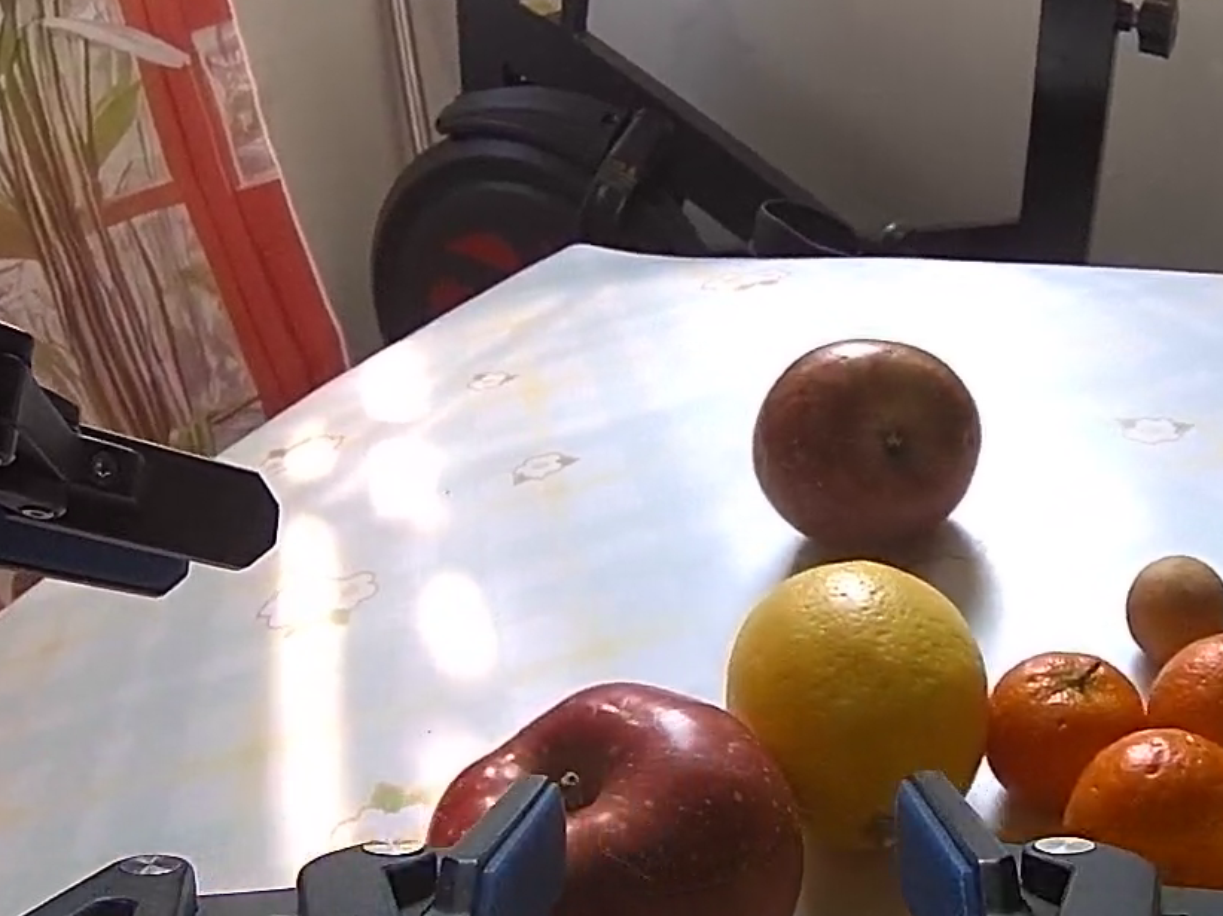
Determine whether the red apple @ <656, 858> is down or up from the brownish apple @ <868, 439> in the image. Down.
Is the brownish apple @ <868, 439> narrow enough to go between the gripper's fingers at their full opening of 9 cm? Yes.
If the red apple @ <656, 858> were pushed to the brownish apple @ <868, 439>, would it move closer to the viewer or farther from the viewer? Farther.
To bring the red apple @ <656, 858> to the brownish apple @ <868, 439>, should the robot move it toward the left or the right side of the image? Right.
